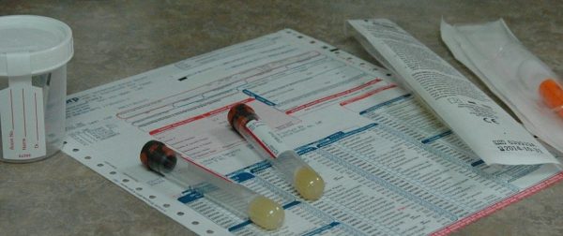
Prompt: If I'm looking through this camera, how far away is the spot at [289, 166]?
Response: 860 mm

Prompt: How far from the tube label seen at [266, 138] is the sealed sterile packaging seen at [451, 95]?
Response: 129 mm

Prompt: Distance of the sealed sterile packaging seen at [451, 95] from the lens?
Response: 931 mm

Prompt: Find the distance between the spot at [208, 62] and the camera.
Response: 1021 mm

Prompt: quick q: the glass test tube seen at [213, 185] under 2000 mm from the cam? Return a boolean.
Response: true

